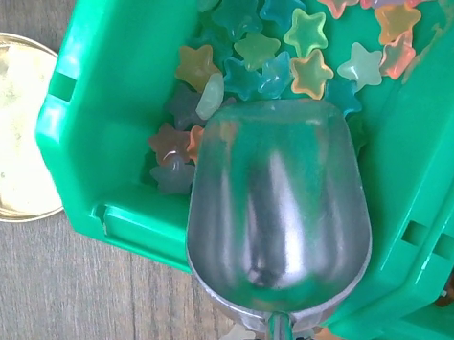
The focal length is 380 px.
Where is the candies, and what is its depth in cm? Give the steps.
Location: (309, 74)
Endpoints: (292, 74), (333, 74)
Size in the image = 333 - 292 = 41 px
True size ≈ 1.9 cm
Distance = focal length × true size / size in the image = 380 × 1.9 / 41 = 17.6 cm
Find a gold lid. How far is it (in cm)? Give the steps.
Location: (1, 125)
Endpoints: (14, 34), (14, 221)
Size in the image = 221 - 34 = 187 px
True size ≈ 8.7 cm
Distance = focal length × true size / size in the image = 380 × 8.7 / 187 = 17.7 cm
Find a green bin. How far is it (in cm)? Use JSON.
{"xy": [80, 120], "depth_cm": 11.1}
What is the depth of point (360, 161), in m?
0.181
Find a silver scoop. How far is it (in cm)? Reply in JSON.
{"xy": [274, 212], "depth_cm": 11.1}
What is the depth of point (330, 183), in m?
0.118
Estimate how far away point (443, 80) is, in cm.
12.5
